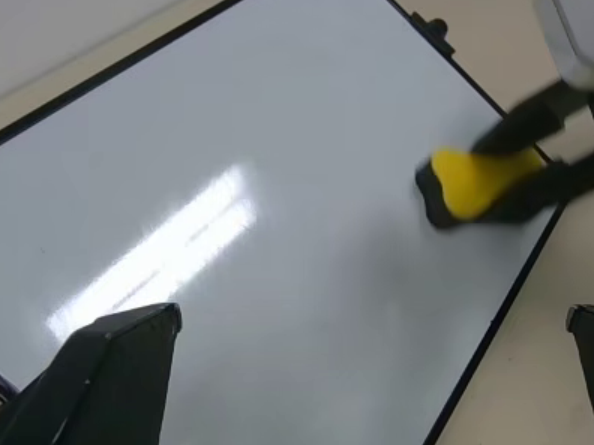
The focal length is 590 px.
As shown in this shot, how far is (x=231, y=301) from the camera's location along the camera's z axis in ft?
0.725

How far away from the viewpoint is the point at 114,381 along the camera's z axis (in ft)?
0.240

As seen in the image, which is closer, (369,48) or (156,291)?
(156,291)

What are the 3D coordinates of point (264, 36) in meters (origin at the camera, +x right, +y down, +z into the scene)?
(-0.015, -0.087, 0.288)

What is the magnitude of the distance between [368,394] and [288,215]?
0.263ft

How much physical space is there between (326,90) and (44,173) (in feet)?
0.445

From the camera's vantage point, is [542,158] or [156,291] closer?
[156,291]

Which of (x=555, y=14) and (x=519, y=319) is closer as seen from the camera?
(x=555, y=14)

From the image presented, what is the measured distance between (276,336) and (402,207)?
92mm

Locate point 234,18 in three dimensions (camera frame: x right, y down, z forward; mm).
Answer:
(-28, -94, 284)

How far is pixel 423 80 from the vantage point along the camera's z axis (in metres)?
0.319

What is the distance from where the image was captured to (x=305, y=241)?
0.806ft

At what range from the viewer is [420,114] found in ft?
1.006

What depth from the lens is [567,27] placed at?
182mm

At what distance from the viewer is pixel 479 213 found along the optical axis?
10.76 inches

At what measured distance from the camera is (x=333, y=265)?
0.246 m

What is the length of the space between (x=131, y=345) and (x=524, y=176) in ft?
0.780

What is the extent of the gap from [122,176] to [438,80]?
0.601 feet

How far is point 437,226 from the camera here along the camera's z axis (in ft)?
0.900

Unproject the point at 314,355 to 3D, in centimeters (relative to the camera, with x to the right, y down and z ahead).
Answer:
(0.7, 5.2, 22.4)

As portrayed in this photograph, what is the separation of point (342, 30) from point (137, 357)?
26.2 centimetres
